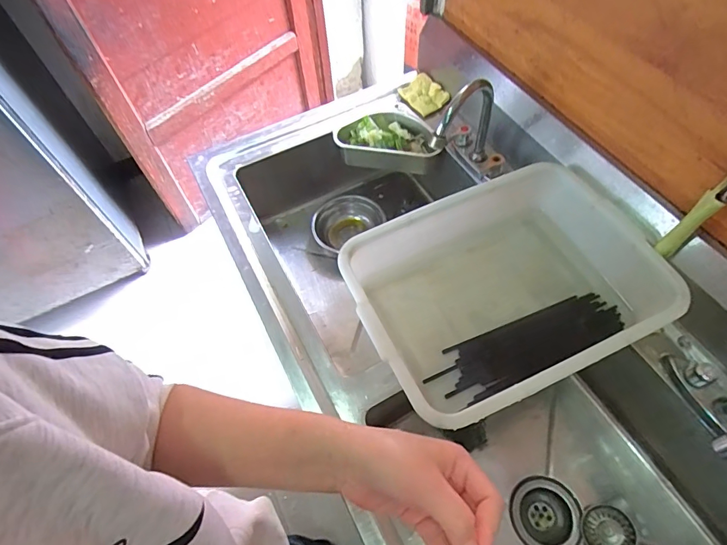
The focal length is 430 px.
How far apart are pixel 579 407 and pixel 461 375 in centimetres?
30.4

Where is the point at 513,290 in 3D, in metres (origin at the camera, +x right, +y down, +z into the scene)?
(0.238, 0.028, 0.679)

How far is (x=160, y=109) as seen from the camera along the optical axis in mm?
1322

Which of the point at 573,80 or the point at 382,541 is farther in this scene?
the point at 573,80

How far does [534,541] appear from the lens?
2.190 feet

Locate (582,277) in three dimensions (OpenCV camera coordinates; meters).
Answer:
(0.345, 0.007, 0.675)

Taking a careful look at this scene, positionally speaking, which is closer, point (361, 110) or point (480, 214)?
point (480, 214)

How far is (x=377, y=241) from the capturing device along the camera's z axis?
2.105 ft

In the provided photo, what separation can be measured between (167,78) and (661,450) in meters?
1.470

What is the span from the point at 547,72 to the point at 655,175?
23.6 centimetres

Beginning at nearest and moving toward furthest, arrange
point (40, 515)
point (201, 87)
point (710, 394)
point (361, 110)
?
point (40, 515), point (710, 394), point (361, 110), point (201, 87)

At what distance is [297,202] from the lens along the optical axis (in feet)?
3.340

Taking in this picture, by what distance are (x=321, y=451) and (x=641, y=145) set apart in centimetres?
61.2

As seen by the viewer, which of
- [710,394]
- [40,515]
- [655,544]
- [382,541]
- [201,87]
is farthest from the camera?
[201,87]

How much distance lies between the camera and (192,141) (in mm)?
1433

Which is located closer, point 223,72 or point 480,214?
point 480,214

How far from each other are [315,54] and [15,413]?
66.47 inches

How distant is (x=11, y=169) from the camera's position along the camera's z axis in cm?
103.0

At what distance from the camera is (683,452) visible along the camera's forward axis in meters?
0.646

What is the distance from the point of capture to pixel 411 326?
0.656 meters

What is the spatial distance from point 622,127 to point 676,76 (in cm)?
10.6

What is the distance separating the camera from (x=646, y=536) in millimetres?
664

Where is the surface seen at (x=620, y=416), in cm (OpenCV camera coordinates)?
(43.6, 24.5, 72.6)
